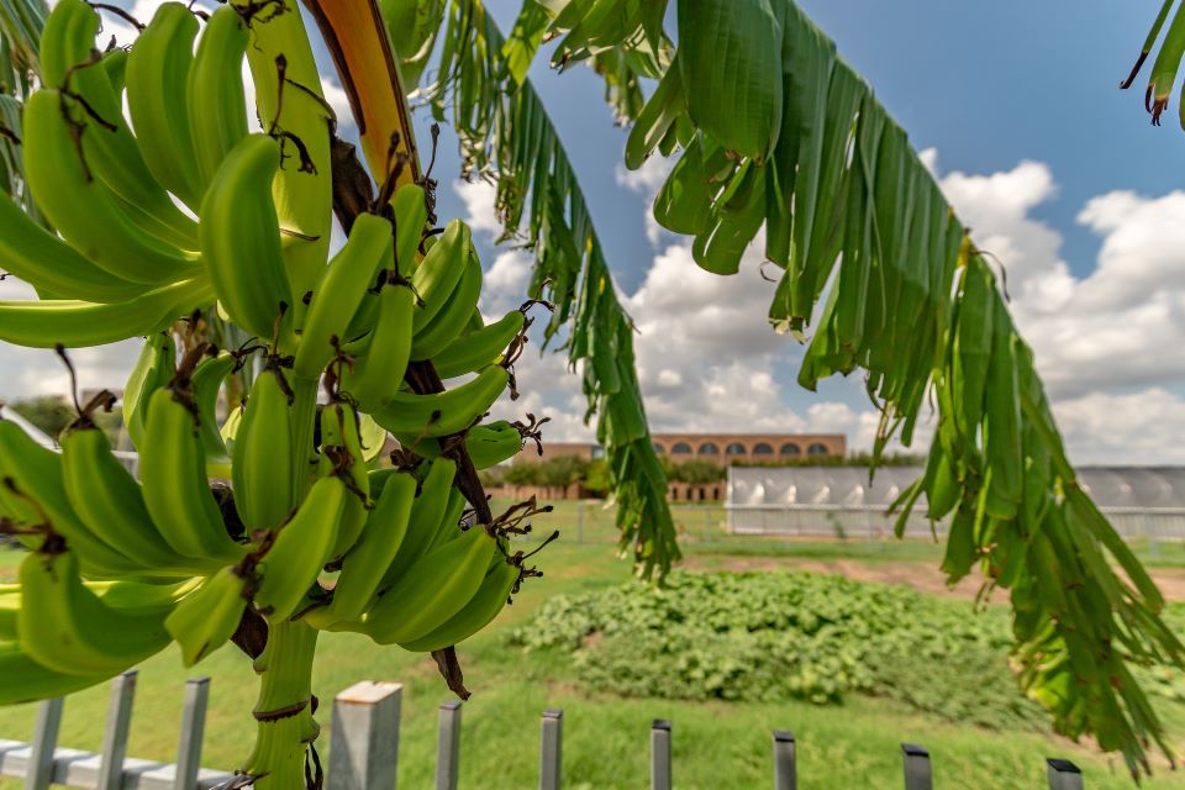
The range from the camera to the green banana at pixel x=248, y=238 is 19 inches.
